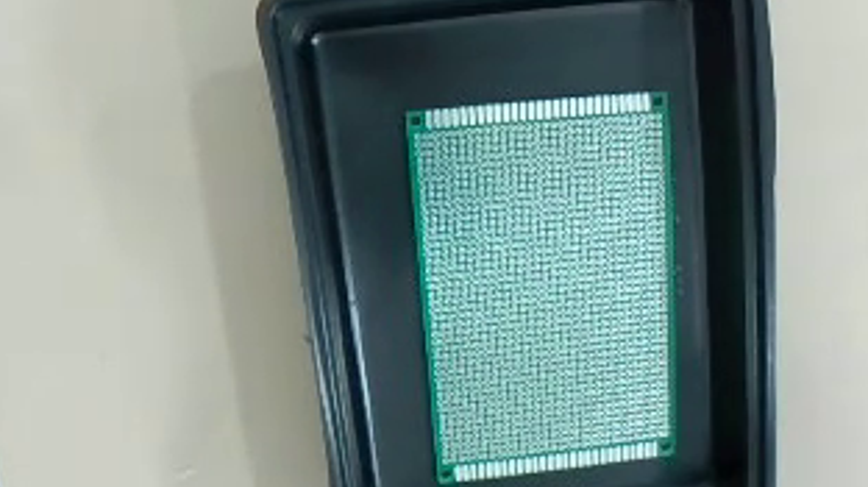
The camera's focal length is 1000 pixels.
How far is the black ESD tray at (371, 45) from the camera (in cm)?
28.2
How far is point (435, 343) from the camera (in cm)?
30.7
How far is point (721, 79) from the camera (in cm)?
26.8
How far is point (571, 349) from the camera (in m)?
0.309
